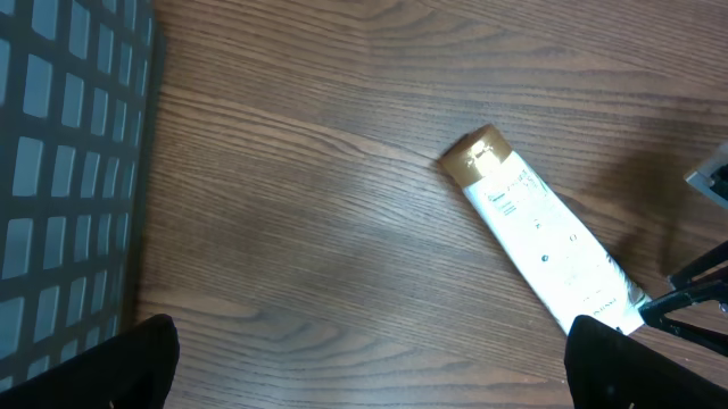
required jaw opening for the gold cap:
1.4 inches
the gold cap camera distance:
11.5 inches
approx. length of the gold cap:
2.0 inches
